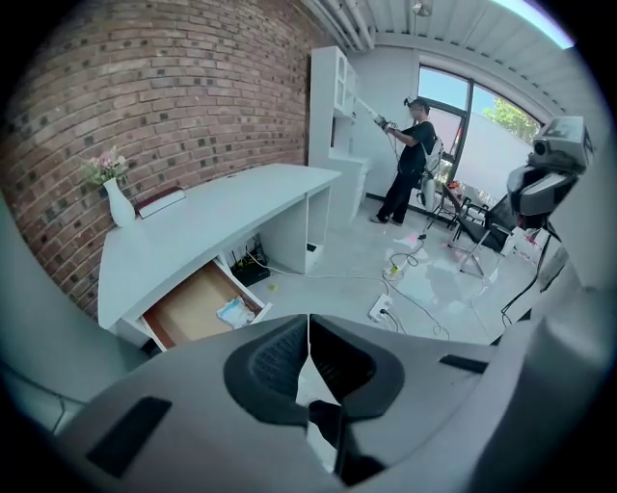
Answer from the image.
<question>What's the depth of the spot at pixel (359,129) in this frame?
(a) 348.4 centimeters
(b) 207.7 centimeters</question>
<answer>b</answer>
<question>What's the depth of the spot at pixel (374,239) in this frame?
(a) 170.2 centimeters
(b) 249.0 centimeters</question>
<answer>a</answer>
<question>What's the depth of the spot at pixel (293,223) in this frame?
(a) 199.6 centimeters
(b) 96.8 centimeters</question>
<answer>b</answer>
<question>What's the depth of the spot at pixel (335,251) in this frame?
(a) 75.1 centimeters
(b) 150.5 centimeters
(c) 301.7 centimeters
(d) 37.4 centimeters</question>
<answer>b</answer>
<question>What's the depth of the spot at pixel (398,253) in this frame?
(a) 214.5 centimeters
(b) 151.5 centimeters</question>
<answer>b</answer>
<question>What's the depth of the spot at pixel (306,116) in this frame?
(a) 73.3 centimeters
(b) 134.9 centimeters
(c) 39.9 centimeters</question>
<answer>b</answer>
